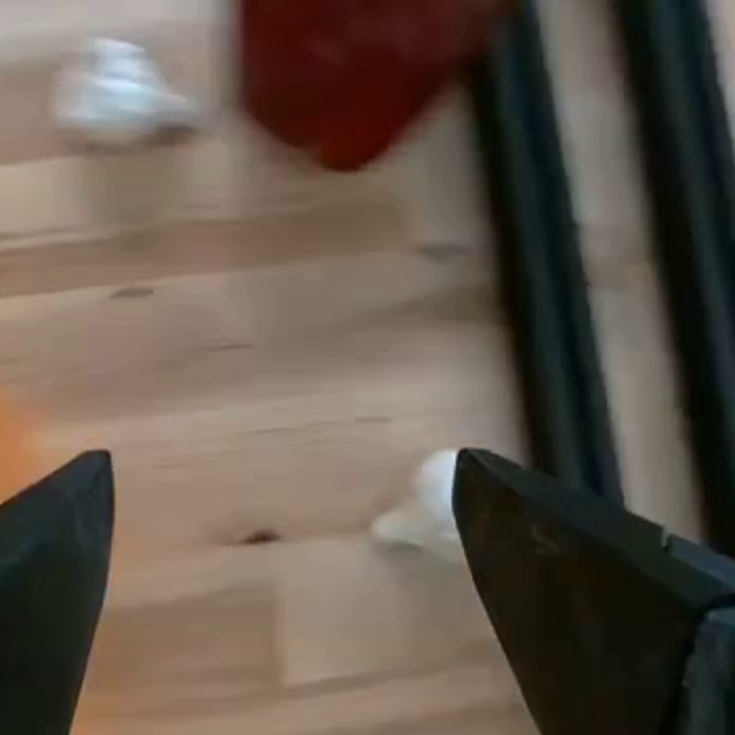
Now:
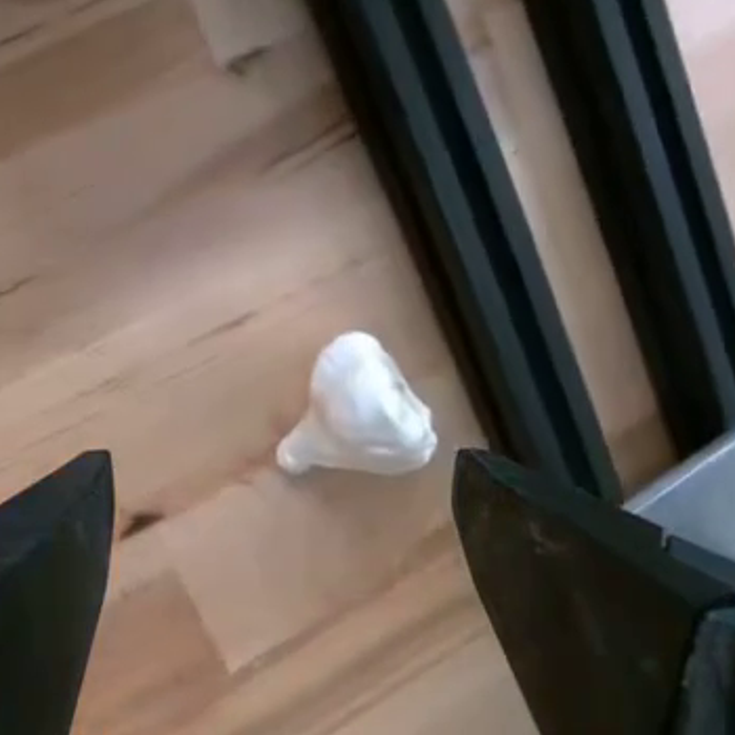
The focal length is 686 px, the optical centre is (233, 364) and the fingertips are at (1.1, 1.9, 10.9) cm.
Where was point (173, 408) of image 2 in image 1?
[311, 464]
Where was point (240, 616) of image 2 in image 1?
[308, 642]
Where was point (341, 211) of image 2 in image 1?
[476, 371]
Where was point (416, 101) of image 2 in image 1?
[549, 310]
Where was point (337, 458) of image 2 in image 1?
[419, 538]
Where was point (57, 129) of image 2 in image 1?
[301, 258]
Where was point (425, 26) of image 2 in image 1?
[563, 258]
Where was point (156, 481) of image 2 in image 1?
[281, 513]
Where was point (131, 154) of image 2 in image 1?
[340, 286]
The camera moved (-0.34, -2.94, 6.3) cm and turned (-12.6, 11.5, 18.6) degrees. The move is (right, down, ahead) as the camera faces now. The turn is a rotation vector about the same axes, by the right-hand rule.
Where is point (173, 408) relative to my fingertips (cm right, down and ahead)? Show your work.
Same point in image 1: (311, 464)
Lens distortion: small
Corrected for the turn = (311, 464) rotated by (12.6, -11.5, -18.6) degrees = (178, 307)
Shift in y = 307 − 408 = -101 px
Pixels from centre = 307 − 364 = -57 px
Depth = (focal length × move down − pixels from centre × move ahead) ÷ shift = (686 × (-2.94) − (-57) × 6.3) ÷ (-101) = (-2016.84 − (-359.1)) ÷ (-101) = -1657.74 ÷ (-101) = 16.4 cm
Right of the camera = (x − centre x) × depth ÷ focal length = (173 − 233) × 16.4 ÷ 686 = -1.4 cm
Down from the camera = (y − centre y) × depth ÷ focal length = (408 − 364) × 16.4 ÷ 686 = 1.1 cm
Offset = (right, down, depth) − fingertips = (-1.4, 1.1, 16.4) − (1.1, 1.9, 10.9) = (-2.5, -0.8, 5.5) cm
Would closing now pinch that exact spot? no
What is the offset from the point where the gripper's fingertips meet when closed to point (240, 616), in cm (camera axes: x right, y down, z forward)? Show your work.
Same point in image 1: (308, 642)
Lens distortion: small
Corrected for the turn = (308, 642) rotated by (12.6, -11.5, -18.6) degrees = (227, 464)
Shift in y = 464 − 616 = -152 px
Pixels from centre = 464 − 364 = 100 px
Depth = (focal length × move down − pixels from centre × move ahead) ÷ shift = (686 × (-2.94) − 100 × 6.3) ÷ (-152) = (-2016.84 − 630) ÷ (-152) = -2646.84 ÷ (-152) = 17.4 cm
Right of the camera = (x − centre x) × depth ÷ focal length = (240 − 233) × 17.4 ÷ 686 = 0.2 cm
Down from the camera = (y − centre y) × depth ÷ focal length = (616 − 364) × 17.4 ÷ 686 = 6.4 cm
Offset = (right, down, depth) − fingertips = (0.2, 6.4, 17.4) − (1.1, 1.9, 10.9) = (-0.9, 4.5, 6.5) cm
Would closing now pinch that exact spot? no
